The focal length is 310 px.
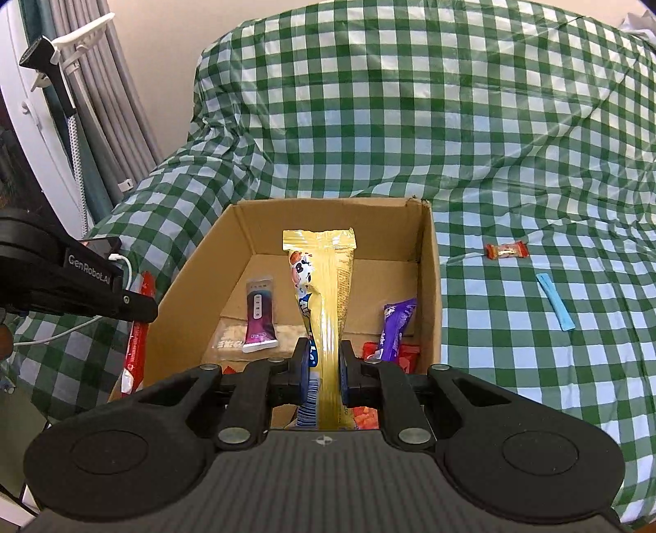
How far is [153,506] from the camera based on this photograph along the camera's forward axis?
0.032 meters

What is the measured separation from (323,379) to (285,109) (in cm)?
58.9

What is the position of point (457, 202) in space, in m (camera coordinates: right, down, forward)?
(0.241, -0.129, 0.510)

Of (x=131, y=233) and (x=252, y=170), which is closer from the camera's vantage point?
(x=131, y=233)

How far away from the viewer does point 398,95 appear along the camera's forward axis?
0.495 m

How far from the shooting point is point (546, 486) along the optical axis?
0.108ft

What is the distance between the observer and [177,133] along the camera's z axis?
0.861 metres

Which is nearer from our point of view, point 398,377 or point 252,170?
point 398,377

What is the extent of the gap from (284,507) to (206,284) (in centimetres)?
36.1

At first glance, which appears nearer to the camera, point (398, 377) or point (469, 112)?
point (398, 377)

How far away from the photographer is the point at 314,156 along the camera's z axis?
59.9 cm

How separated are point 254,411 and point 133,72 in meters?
1.128

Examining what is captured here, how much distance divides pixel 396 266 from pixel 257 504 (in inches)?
15.58

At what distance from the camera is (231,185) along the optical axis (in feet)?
1.859

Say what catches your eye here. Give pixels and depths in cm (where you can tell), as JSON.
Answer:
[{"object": "open brown cardboard box", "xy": [429, 287]}, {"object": "long crinkled gold foil wrapper", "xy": [324, 287], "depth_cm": 13.5}]

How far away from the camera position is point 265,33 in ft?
1.591

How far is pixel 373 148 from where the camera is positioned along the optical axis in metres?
0.558

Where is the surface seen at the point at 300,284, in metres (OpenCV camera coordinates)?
(-0.011, 0.005, 0.137)
